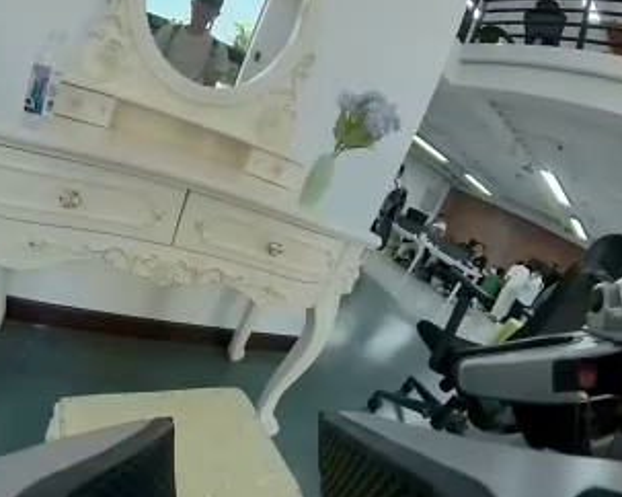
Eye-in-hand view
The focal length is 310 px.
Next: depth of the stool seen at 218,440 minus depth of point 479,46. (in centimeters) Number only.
-259.2
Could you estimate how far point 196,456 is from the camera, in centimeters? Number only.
37.6
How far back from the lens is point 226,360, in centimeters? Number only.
121.3
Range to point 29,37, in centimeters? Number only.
51.0
